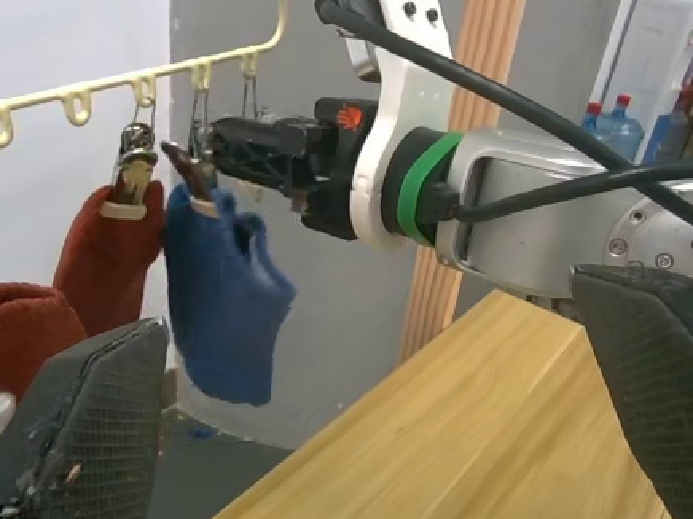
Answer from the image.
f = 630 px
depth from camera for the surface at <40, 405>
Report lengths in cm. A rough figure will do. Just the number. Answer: 7
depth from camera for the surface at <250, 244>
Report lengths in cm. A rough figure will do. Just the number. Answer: 31
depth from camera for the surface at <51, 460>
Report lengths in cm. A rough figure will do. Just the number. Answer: 6
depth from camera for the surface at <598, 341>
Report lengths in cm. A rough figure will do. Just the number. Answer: 10
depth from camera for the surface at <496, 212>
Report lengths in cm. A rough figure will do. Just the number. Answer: 21
